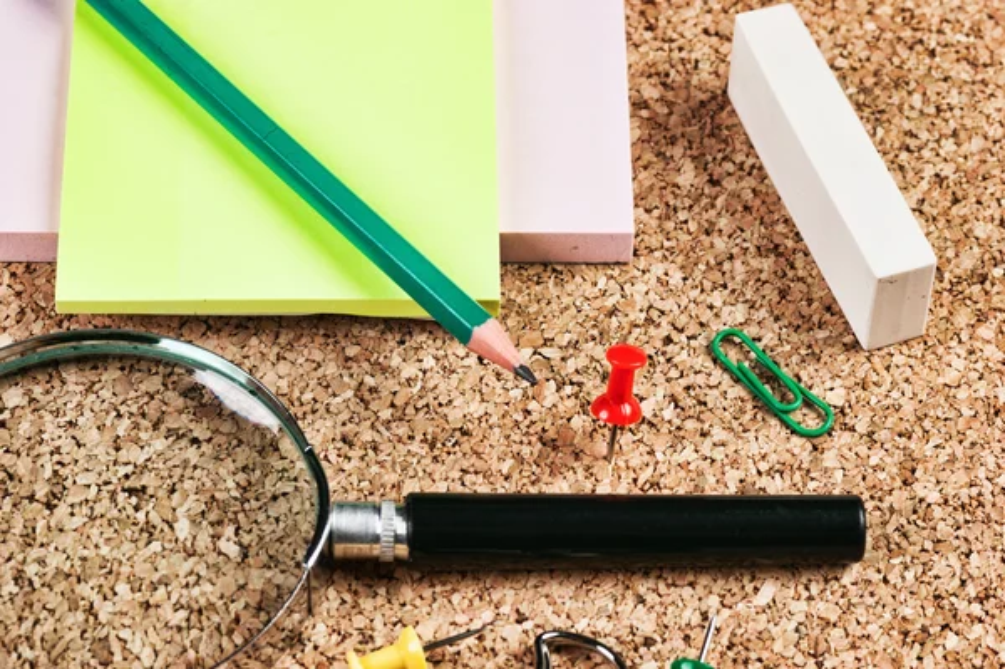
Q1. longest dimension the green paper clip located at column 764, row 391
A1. I'd put the green paper clip located at column 764, row 391 at 2.6 centimetres.

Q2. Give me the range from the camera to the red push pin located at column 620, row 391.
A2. 36.3 centimetres or so.

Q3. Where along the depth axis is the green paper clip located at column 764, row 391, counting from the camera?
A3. It's roughly 37.8 centimetres from the lens.

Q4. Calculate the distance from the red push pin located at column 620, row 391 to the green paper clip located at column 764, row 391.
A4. 3.0 centimetres or so.

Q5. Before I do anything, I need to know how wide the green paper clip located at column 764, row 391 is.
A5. It measures about 0.6 centimetres.

